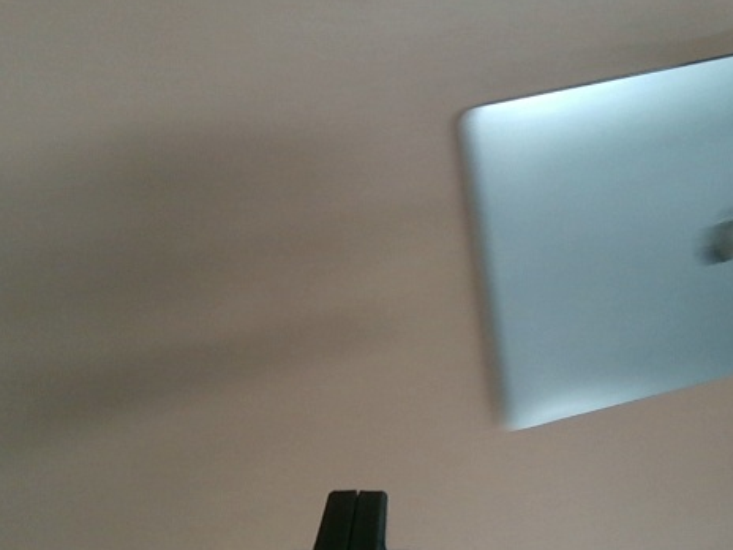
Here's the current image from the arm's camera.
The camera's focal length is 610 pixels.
distance from camera to the laptop at pixel (675,241) in m? Round it.
Answer:
0.38m
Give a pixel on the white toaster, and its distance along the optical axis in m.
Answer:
white toaster not found
Which sits closer to the camera, the point at (62,45) or the point at (621,365), in this frame?
Answer:
the point at (62,45)
